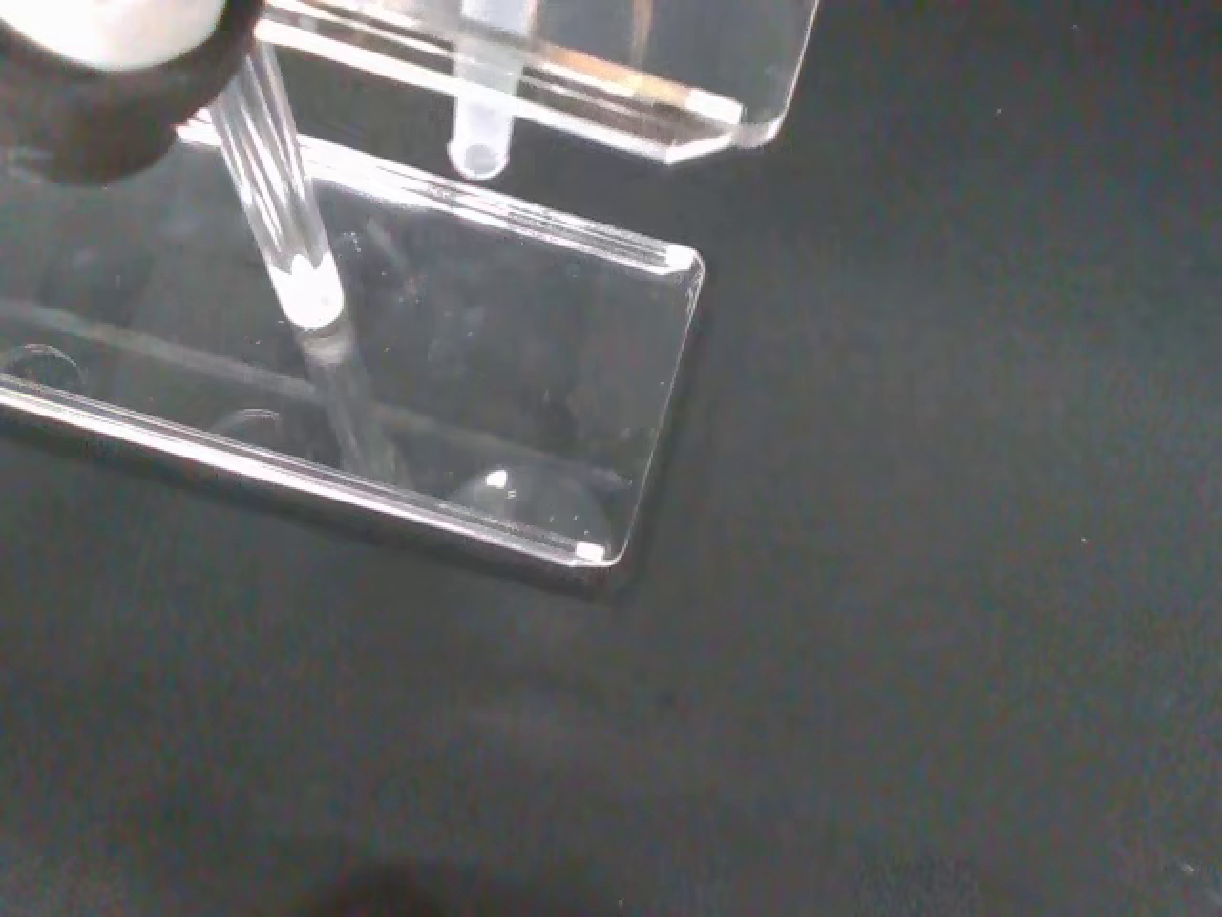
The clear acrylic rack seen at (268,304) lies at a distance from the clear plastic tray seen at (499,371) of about 0.065m.
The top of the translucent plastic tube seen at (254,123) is 0.106m above the work surface.
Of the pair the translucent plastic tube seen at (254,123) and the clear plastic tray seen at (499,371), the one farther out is the clear plastic tray.
